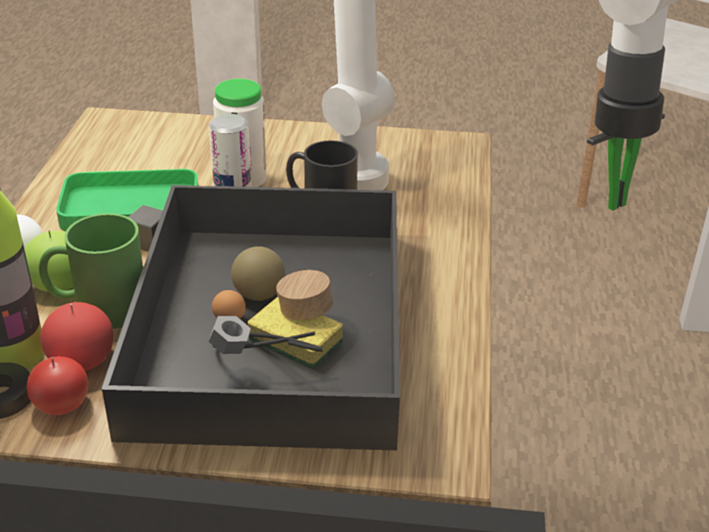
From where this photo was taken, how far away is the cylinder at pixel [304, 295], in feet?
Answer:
3.7ft.
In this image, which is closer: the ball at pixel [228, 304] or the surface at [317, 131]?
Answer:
The ball at pixel [228, 304].
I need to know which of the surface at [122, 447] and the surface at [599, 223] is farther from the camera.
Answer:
The surface at [599, 223].
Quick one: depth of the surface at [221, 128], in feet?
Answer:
4.4ft.
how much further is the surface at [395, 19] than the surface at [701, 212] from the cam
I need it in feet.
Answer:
3.9ft.
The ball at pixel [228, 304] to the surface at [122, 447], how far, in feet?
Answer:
0.7ft.
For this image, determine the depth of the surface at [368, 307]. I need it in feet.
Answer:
4.0ft.
